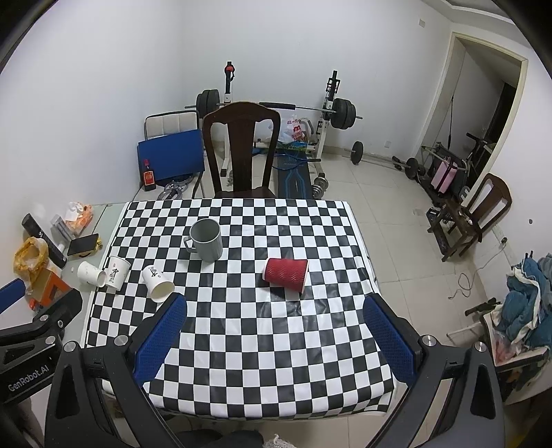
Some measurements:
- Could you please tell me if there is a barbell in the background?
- Yes, there is.
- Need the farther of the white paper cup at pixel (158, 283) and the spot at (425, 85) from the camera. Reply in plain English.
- When the white paper cup at pixel (158, 283) and the spot at (425, 85) are compared by camera distance, the farther is the spot at (425, 85).
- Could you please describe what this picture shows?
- A robot's gripper with blue-padded fingers hovers over a table with a black-and-white checkered cloth holding a few cups and a mug, in a white-walled room with wooden chairs and weightlifting equipment.
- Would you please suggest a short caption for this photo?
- Cups on a checkered table in a home gym
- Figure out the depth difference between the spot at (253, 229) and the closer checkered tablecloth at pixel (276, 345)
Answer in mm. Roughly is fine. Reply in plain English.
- The depth of the spot at (253, 229) minus the depth of the checkered tablecloth at pixel (276, 345) comes out to 217mm.
